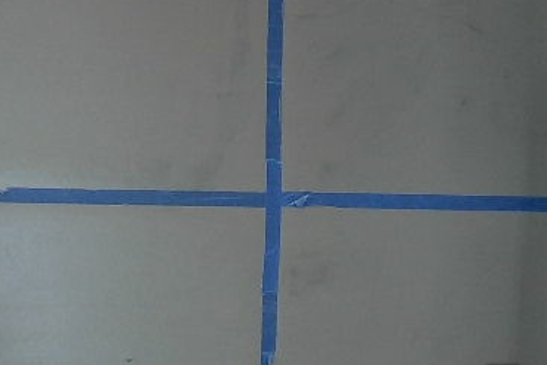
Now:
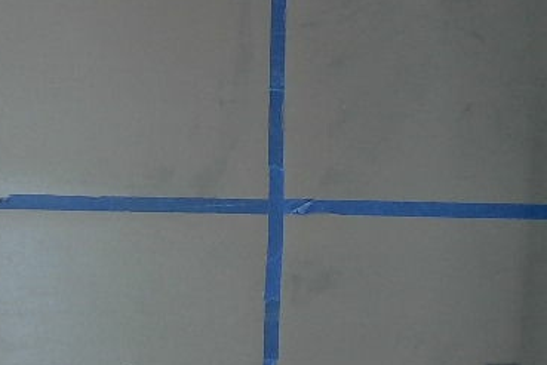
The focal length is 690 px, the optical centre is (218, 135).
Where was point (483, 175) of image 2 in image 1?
[481, 168]
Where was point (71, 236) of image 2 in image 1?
[69, 229]
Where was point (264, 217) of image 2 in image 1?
[262, 210]
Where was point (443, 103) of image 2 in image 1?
[441, 95]
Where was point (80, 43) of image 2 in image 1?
[78, 36]
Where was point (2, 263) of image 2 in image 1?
[0, 256]
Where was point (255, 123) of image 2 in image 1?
[253, 116]
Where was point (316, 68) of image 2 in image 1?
[314, 61]
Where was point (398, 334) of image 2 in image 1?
[395, 327]
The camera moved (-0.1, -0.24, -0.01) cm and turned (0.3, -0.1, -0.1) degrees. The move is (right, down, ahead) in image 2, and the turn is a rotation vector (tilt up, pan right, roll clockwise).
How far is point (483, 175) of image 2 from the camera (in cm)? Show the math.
In image 1: (481, 168)
Lens distortion: small
Corrected for the turn = (481, 168) rotated by (-0.3, 0.1, 0.1) degrees = (482, 172)
Parallax in y = 172 - 175 = -3 px, too small to triangulate
Depth by eye ≈ 45.3 cm
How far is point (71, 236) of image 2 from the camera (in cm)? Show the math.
In image 1: (69, 229)
Lens distortion: small
Corrected for the turn = (69, 229) rotated by (-0.3, 0.1, 0.1) degrees = (70, 232)
Parallax in y = 232 - 236 = -4 px, too small to triangulate
Depth by eye ≈ 45.8 cm
